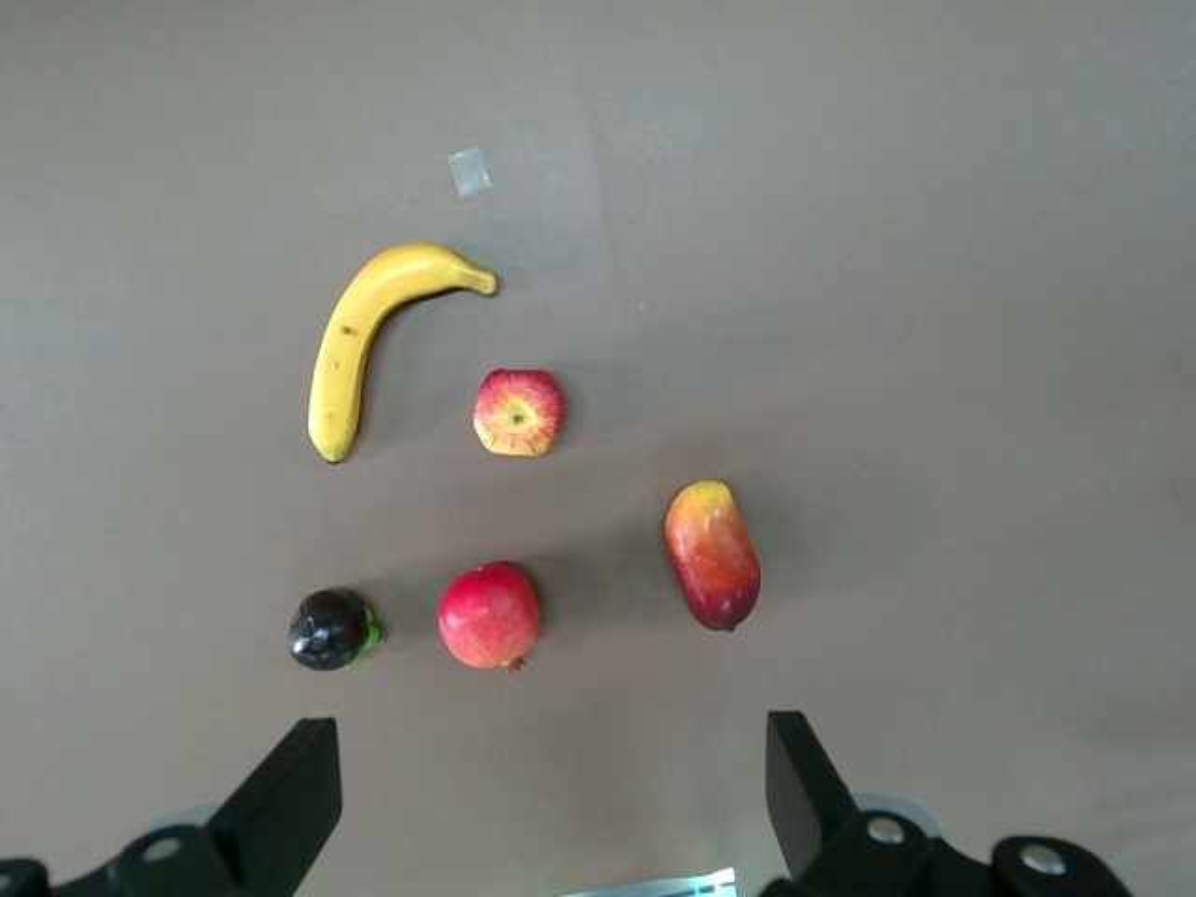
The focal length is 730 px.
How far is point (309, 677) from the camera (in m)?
0.624
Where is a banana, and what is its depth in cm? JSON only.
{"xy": [408, 271], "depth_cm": 51.6}
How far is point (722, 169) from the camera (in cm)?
53.0
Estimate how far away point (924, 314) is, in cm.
55.6
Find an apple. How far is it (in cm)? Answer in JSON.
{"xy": [520, 402], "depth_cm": 51.1}
